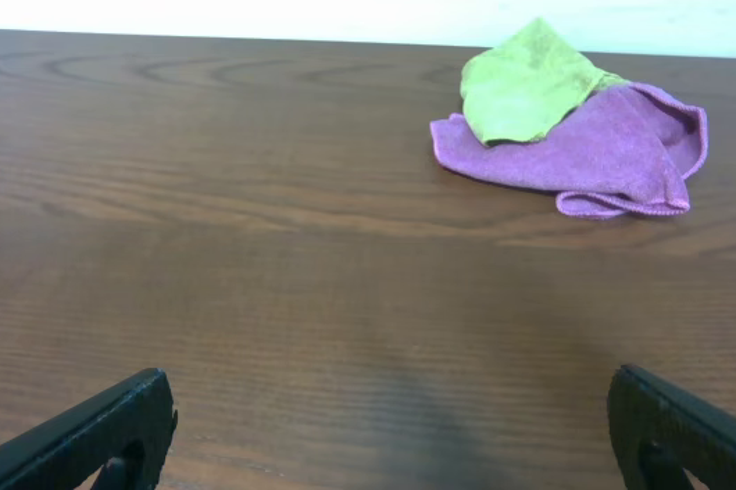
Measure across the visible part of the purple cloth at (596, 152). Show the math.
True size ≈ 20.9 cm
Edge pixels: (440, 161), (706, 146)
Apparent size = √((706 − 440)² + (161 − 146)²) = 266 px
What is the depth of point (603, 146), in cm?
32.2
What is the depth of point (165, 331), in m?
0.267
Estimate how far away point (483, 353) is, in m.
0.258
